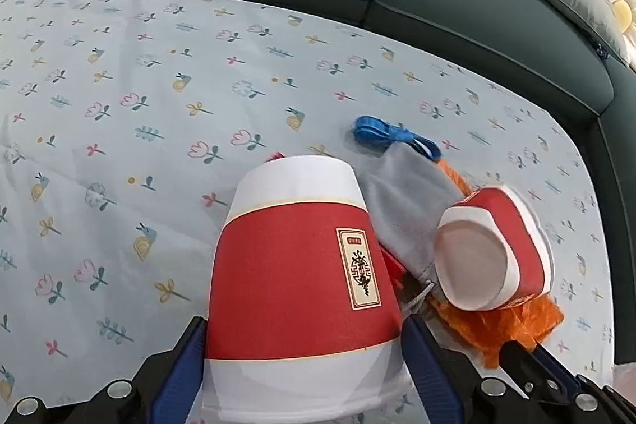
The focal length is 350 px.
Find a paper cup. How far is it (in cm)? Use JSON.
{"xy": [304, 310], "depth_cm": 10.0}
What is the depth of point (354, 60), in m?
0.287
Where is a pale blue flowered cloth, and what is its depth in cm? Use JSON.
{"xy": [51, 163], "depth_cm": 19.6}
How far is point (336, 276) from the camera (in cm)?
10.6
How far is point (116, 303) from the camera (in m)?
0.174
